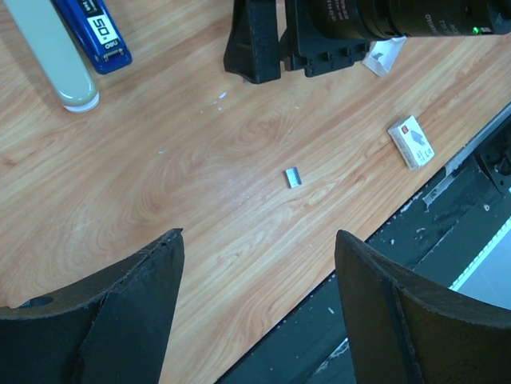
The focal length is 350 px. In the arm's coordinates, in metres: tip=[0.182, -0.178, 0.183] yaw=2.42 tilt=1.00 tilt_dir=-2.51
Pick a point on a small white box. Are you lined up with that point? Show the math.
Small white box: pixel (406, 134)
Going straight down, the gripper lands at: (197, 226)
Offset right in the image ≈ 0.226 m
Offset up in the image ≈ 0.103 m
Image right, in the arm's axes = (cos(yaw), sin(yaw)) = (cos(2.42), sin(2.42)) = (-0.751, 0.661)
Image up, in the arm's axes = (-sin(yaw), cos(yaw)) = (-0.661, -0.751)
Move = offset right · image right + offset up · image up = 0.226 · (-0.751, 0.661) + 0.103 · (-0.661, -0.751) = (-0.238, 0.072) m
Goal = tip + move = (0.182, -0.178) + (-0.238, 0.072) = (-0.056, -0.106) m
Length of the move = √((-0.238)² + 0.072²) = 0.249 m
Lined up (within 0.02 m)? 0.249 ≥ 0.02, so no
